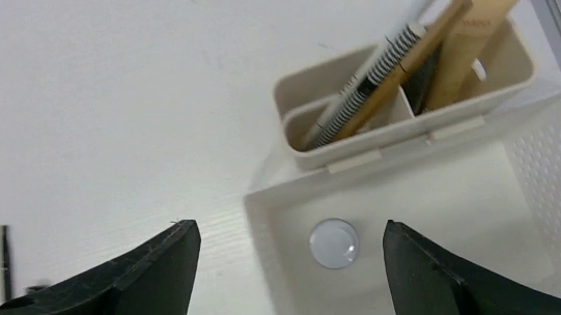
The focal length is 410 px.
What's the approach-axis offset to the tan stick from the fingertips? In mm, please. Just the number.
75

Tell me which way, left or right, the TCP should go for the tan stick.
right

